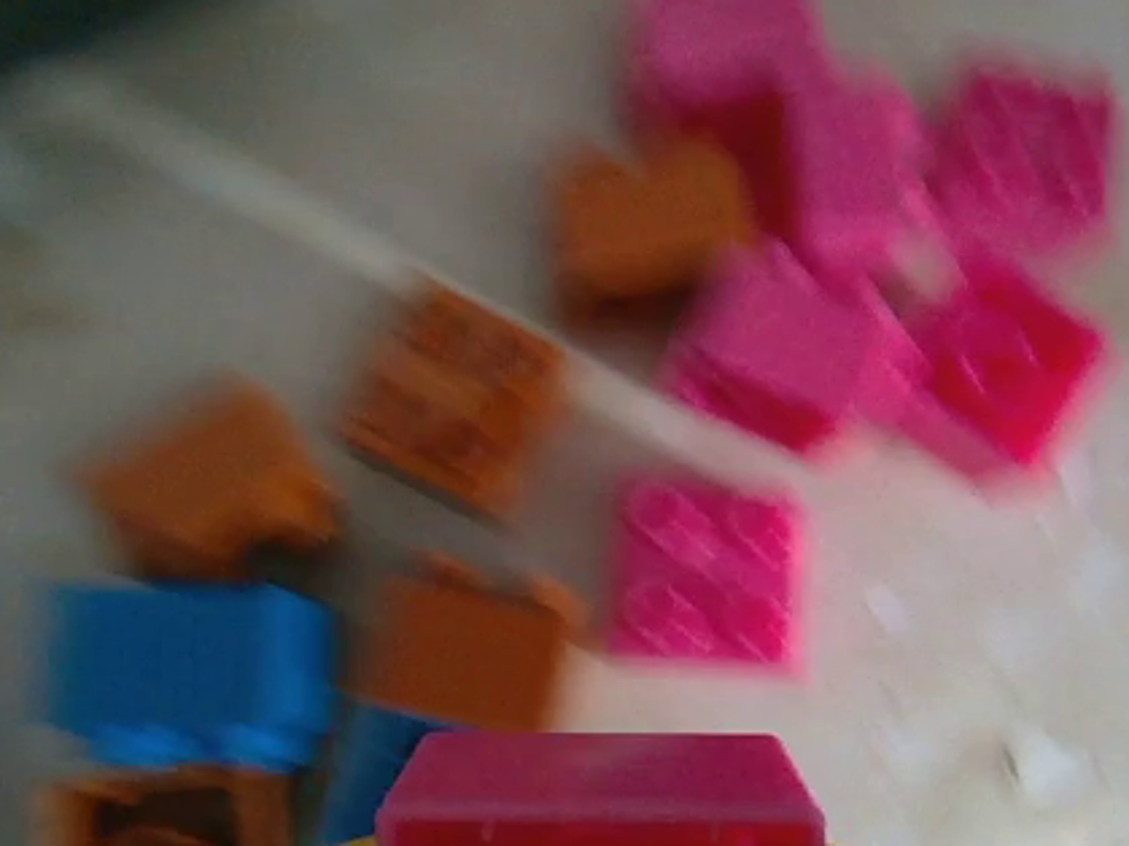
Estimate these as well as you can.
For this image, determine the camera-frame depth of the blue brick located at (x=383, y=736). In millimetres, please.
165 millimetres
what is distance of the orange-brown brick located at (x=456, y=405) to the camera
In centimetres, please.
17.8 centimetres
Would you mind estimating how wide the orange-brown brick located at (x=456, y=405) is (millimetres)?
31 millimetres
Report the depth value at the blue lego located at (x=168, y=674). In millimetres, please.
142 millimetres
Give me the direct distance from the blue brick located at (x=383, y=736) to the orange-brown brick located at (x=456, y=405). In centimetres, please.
5.5 centimetres
